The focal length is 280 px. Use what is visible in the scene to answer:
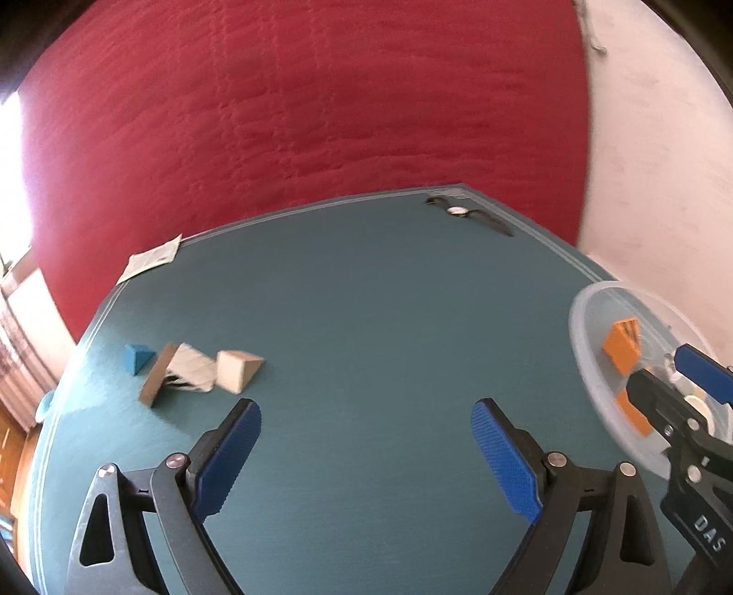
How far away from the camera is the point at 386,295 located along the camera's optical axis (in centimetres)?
27.9

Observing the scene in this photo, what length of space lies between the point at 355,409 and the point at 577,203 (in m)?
0.943

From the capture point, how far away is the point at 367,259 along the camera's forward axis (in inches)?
13.24

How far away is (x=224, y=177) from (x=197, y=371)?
448mm

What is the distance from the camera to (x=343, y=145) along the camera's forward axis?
48.7 cm

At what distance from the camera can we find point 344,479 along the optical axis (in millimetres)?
148

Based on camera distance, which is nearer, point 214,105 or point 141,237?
point 214,105

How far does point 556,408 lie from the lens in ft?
0.540

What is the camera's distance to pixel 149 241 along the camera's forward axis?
47.8cm

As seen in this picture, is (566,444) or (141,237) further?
(141,237)

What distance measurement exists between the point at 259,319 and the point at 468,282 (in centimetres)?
22.1

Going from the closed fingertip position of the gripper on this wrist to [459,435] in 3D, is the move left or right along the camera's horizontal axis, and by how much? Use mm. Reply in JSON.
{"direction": "right", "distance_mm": 58}

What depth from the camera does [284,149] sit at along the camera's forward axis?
0.466 meters

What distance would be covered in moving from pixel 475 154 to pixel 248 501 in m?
0.717

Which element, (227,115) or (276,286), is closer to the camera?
(276,286)

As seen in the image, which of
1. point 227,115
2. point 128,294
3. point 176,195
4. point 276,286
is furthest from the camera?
point 176,195

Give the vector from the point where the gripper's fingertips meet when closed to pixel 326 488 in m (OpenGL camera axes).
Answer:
(-0.024, -0.063, -0.014)

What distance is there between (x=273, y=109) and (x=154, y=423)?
1.794ft

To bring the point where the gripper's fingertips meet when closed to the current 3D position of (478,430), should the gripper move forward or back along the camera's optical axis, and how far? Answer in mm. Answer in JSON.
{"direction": "back", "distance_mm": 28}

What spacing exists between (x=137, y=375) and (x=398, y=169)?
58.2cm

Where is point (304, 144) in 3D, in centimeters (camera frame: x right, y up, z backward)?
(-12.5, 35.0, -47.0)

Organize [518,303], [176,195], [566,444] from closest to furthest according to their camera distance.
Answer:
[566,444] < [518,303] < [176,195]

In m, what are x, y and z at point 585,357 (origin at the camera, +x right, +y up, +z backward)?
(0.152, -0.025, -0.154)

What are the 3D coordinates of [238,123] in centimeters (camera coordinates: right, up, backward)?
(-25.1, 38.6, -40.6)

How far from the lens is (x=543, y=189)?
2.024ft

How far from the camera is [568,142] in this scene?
536mm

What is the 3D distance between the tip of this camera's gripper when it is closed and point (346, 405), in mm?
64
